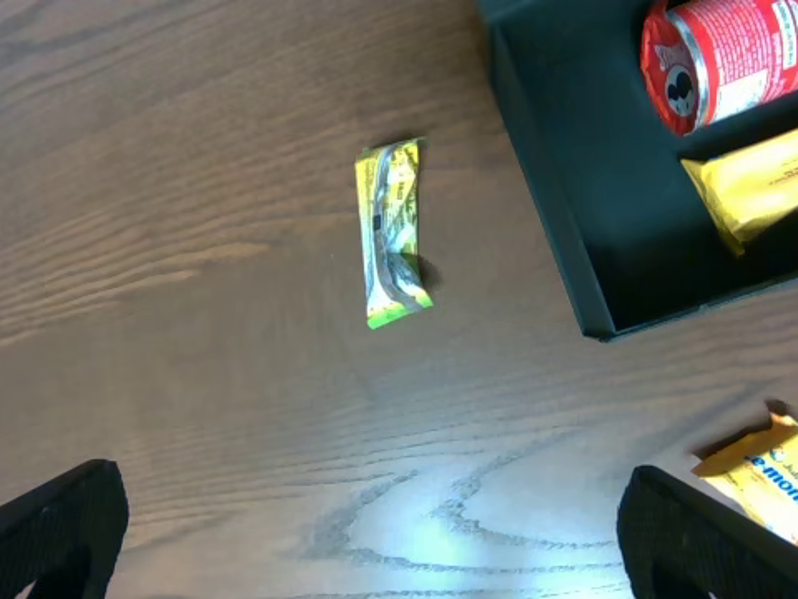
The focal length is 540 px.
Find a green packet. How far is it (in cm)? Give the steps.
Pixel: (388, 165)
Opposite edges: (388, 145), (398, 318)
Size in pixels = √((398 − 388)² + (318 − 145)²) = 173 px
Actual size ≈ 11.3 cm
Distance = focal length × actual size / size in pixels = 540 × 11.3 / 173 = 35.3 cm
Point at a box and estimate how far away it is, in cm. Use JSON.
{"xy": [650, 268], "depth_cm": 33.4}
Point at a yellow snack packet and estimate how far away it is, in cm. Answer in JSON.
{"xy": [765, 471], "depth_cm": 29.6}
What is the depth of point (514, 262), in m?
0.36
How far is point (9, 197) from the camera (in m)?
0.46
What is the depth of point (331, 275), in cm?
38.8
